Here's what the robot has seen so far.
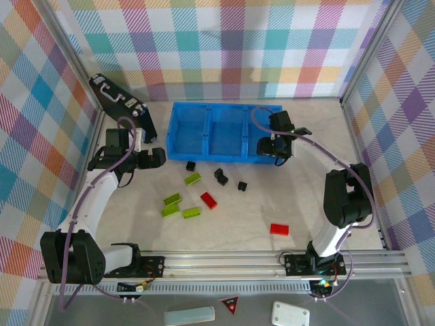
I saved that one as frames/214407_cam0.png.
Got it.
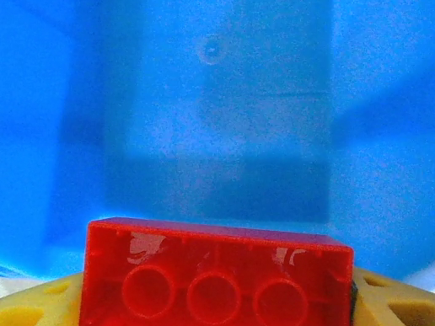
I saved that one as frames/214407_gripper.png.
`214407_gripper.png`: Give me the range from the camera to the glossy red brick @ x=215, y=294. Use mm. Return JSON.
{"estimate_mm": 77}
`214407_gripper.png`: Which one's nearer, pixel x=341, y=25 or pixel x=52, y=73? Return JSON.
{"estimate": "pixel x=52, y=73"}
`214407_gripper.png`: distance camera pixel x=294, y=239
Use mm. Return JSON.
{"estimate_mm": 81}
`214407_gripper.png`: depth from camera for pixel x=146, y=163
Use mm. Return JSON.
{"estimate_mm": 187}
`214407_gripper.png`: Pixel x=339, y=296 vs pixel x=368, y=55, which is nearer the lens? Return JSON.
{"estimate": "pixel x=339, y=296"}
